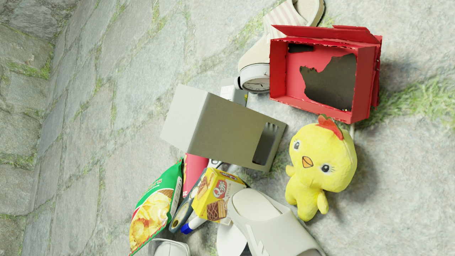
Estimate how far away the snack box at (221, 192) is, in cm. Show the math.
Opposite edges: (228, 173), (208, 220)
Physical size ≈ 11.9 cm
Size in the image = √((228 − 208)² + (220 − 173)²) = 51 px
Focal length ≈ 330 px
Distance = focal length × physical size / size in the image = 330 × 11.9 / 51 = 77.0 cm
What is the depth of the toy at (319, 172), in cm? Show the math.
Opposite edges: (320, 114), (321, 213)
Physical size ≈ 17.8 cm
Size in the image = √((321 − 320)² + (213 − 114)²) = 99 px
Distance = focal length × physical size / size in the image = 330 × 17.8 / 99 = 59.3 cm
